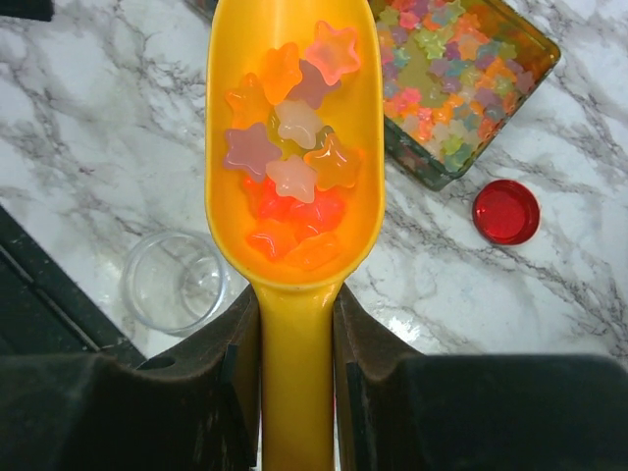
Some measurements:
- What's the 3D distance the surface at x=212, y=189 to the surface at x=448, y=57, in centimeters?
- About 36.0 centimeters apart.
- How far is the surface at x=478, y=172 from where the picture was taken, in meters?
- Its depth is about 0.389 meters.
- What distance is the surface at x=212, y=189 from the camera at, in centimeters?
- Its depth is about 12.5 centimeters.
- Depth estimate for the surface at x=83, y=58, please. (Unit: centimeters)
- Looks like 38.2 centimeters.
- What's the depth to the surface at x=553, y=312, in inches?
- The camera is 14.6 inches from the surface at x=553, y=312.
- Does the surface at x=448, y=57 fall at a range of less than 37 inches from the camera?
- yep
